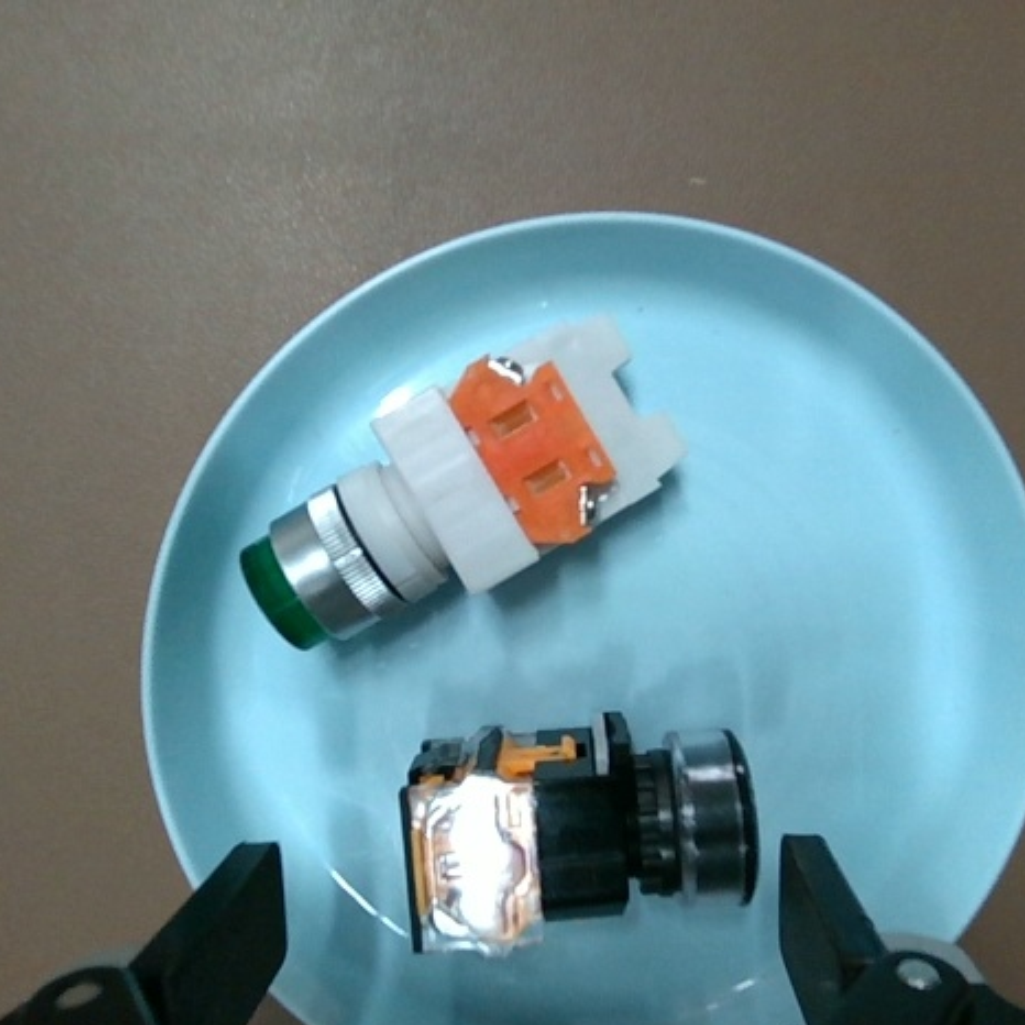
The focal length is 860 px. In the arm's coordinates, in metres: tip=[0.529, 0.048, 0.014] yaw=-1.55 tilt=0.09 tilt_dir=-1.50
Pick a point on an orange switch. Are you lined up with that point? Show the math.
Orange switch: pixel (572, 836)
Going straight down, the gripper lands at: (538, 859)
Error right in the image ≈ 0.006 m
Error up in the image ≈ 0.007 m
Image right, in the arm's axes = (cos(yaw), sin(yaw)) = (cos(-1.55), sin(-1.55)) = (0.021, -1.000)
Image up, in the arm's axes = (-sin(yaw), cos(yaw)) = (1.000, 0.021)
Move = error right × image right + error up × image up = 0.006 × (0.021, -1.000) + 0.007 × (1.000, 0.021) = (0.007, -0.006) m
Goal = tip + move = (0.529, 0.048) + (0.007, -0.006) = (0.536, 0.042) m
Length of the move = √(0.007² + (-0.006)²) = 0.009 m
Lined up (within 0.02 m)? 0.009 < 0.02, so yes
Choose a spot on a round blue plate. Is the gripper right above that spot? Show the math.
Round blue plate: pixel (911, 507)
Going straight down, the gripper lands at: (538, 859)
Error right in the image ≈ 0.084 m
Error up in the image ≈ 0.065 m
Image right, in the arm's axes = (cos(yaw), sin(yaw)) = (cos(-1.55), sin(-1.55)) = (0.021, -1.000)
Image up, in the arm's axes = (-sin(yaw), cos(yaw)) = (1.000, 0.021)
Move = error right × image right + error up × image up = 0.084 × (0.021, -1.000) + 0.065 × (1.000, 0.021) = (0.067, -0.083) m
Goal = tip + move = (0.529, 0.048) + (0.067, -0.083) = (0.596, -0.035) m
Length of the move = √(0.067² + (-0.083)²) = 0.107 m
Lined up (within 0.02 m)? 0.107 ≥ 0.02, so no
